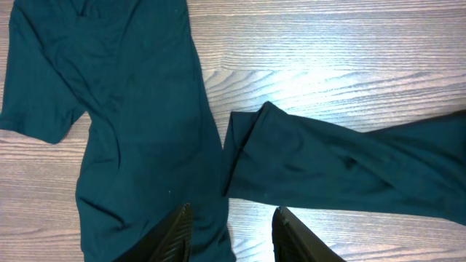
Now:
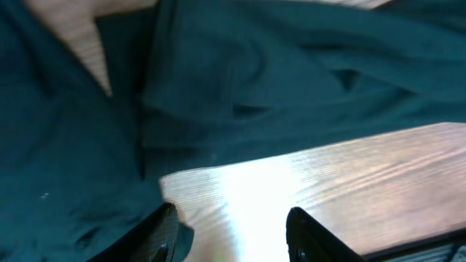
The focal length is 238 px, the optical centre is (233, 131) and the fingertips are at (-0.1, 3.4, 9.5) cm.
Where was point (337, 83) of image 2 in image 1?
[342, 164]
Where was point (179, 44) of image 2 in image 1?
[265, 128]
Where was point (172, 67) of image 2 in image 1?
[259, 137]
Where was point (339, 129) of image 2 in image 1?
[345, 196]
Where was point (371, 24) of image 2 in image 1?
[358, 139]
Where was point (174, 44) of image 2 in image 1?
[263, 127]
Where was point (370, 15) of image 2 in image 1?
[358, 135]
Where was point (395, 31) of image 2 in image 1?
[372, 145]
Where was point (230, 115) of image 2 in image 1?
[282, 168]
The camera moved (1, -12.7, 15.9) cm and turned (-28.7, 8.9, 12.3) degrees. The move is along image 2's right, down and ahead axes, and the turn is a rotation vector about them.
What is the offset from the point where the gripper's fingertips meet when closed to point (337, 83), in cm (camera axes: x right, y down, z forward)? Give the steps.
Match in image 1: (342, 164)
Lens distortion: small
Without the rotation = (342, 164) rotated by (28.7, -8.9, -12.3) degrees = (298, 21)
Disparity in y = 21 − 83 = -62 px
Pixels from centre = 21 − 131 = -110 px
Depth = (focal length × move down − pixels from centre × move ahead) / disparity = (238 × (-12.7) − (-110) × 15.9) / (-62) = (-3022.6 − (-1749)) / (-62) = -1273.6 / (-62) = 20.5 cm
Right of the camera = (x − centre x) × depth / focal length = (337 − 233) × 20.5 / 238 = 9.0 cm
Down from the camera = (y − centre y) × depth / focal length = (83 − 131) × 20.5 / 238 = -4.1 cm
From the fingertips = (right, down, depth) − fingertips = (9.0, -4.1, 20.5) − (-0.1, 3.4, 9.5) = (9.1, -7.5, 11.0) cm
Between the fingers? no
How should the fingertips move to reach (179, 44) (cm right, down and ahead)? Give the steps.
Match in image 1: (265, 128)
Lens distortion: small
Without the rotation = (265, 128) rotated by (28.7, -8.9, -12.3) degrees = (213, -6)
Disparity in y = -6 − 44 = -50 px
Pixels from centre = -6 − 131 = -137 px
Depth = (focal length × move down − pixels from centre × move ahead) / disparity = (238 × (-12.7) − (-137) × 15.9) / (-50) = (-3022.6 − (-2178.3)) / (-50) = -844.3 / (-50) = 16.9 cm
Right of the camera = (x − centre x) × depth / focal length = (179 − 233) × 16.9 / 238 = -3.8 cm
Down from the camera = (y − centre y) × depth / focal length = (44 − 131) × 16.9 / 238 = -6.2 cm
From the fingertips = (right, down, depth) − fingertips = (-3.8, -6.2, 16.9) − (-0.1, 3.4, 9.5) = (-3.7, -9.6, 7.4) cm
Between the fingers? no
